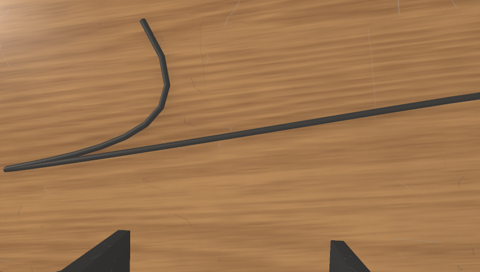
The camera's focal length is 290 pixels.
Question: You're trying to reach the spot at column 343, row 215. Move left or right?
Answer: right

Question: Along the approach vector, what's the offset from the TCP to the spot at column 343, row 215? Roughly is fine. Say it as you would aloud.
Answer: eight centimetres

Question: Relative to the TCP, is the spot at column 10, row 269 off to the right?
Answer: nope

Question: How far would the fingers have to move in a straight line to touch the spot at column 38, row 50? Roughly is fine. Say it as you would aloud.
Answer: twenty-two centimetres

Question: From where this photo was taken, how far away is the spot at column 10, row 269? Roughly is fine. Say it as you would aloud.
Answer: twenty-four centimetres

